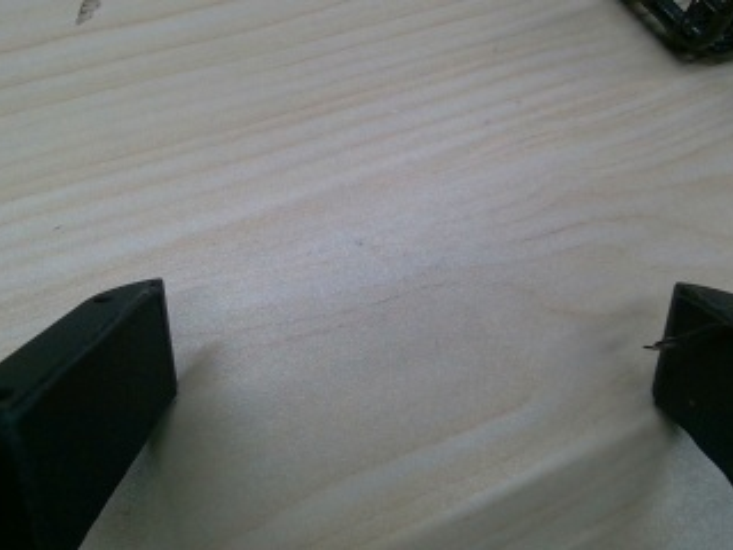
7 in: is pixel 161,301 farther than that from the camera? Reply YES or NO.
NO

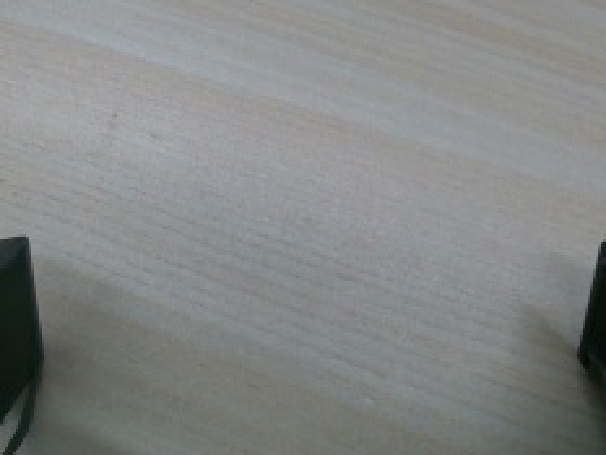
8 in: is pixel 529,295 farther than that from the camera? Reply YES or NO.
NO

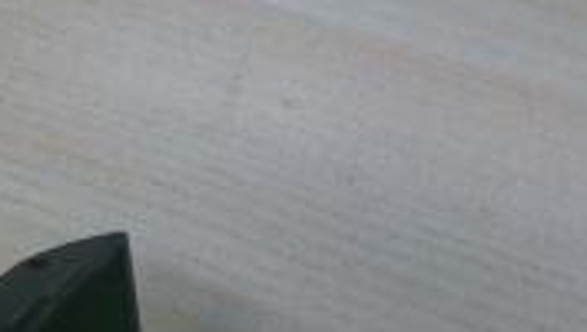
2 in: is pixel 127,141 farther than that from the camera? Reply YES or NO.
YES

